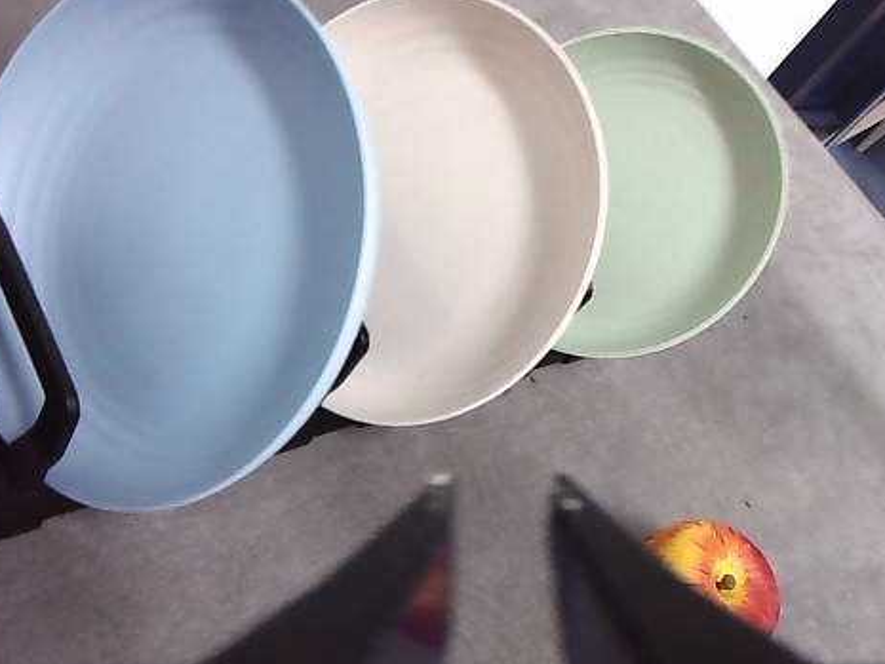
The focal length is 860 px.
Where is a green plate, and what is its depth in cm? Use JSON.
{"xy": [689, 130], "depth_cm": 52.8}
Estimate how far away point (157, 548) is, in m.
0.356
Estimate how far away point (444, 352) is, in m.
0.397
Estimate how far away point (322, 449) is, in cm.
42.4
